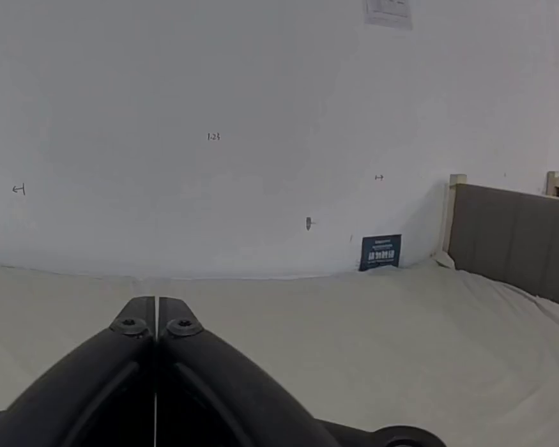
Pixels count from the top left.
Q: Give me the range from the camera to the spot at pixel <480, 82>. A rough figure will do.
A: 1414 mm.
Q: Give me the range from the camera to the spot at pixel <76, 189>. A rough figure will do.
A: 1015 mm.
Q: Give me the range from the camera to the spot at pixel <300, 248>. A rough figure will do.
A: 1283 mm.
